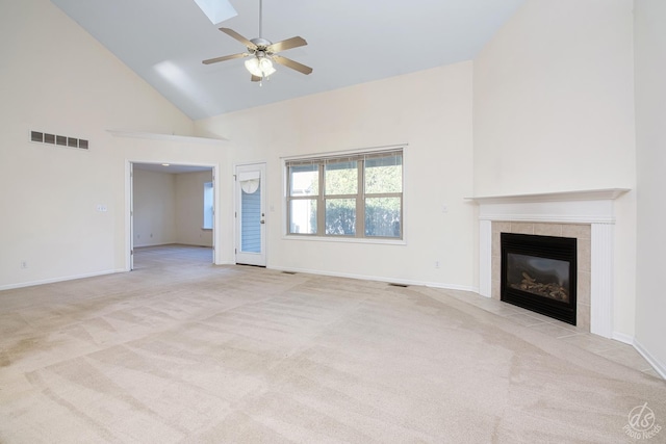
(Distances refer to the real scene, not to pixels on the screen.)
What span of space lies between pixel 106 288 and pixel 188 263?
226 centimetres

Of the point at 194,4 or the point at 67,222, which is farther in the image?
the point at 67,222

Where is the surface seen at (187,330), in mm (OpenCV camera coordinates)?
(-1436, 1070, 2986)

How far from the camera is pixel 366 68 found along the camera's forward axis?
491 centimetres

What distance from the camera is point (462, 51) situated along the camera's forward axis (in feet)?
14.2

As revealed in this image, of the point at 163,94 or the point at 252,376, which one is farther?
the point at 163,94

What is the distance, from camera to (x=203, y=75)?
586cm

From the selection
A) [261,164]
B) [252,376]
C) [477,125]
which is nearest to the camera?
[252,376]

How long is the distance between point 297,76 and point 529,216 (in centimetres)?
428

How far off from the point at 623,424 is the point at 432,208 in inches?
133

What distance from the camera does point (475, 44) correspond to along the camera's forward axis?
13.8 feet

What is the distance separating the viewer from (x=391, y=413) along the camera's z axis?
1.74 m

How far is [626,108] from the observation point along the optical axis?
8.92ft

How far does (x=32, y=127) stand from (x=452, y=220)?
6.83 meters

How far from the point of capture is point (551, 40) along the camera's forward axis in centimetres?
330

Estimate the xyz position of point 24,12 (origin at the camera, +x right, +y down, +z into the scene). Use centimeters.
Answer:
(-482, -327, 471)

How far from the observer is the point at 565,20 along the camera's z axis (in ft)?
10.3

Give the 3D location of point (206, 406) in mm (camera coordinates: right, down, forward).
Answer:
(-755, 1100, 1804)

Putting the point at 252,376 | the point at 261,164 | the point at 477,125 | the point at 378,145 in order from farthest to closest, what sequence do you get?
the point at 261,164, the point at 378,145, the point at 477,125, the point at 252,376

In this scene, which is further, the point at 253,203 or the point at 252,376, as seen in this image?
the point at 253,203

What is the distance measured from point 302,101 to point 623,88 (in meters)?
4.64

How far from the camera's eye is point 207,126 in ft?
23.5

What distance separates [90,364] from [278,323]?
154cm
